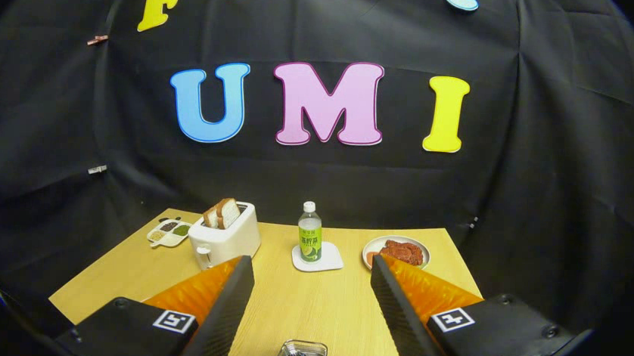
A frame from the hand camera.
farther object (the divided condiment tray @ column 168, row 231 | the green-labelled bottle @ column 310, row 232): The divided condiment tray
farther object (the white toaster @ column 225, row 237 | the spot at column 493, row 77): The spot at column 493, row 77
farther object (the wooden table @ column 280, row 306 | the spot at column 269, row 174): The spot at column 269, row 174
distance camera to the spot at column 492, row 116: 734 mm
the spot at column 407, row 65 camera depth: 692 mm
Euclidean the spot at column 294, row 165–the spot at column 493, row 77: 843 mm
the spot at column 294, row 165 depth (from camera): 863 mm
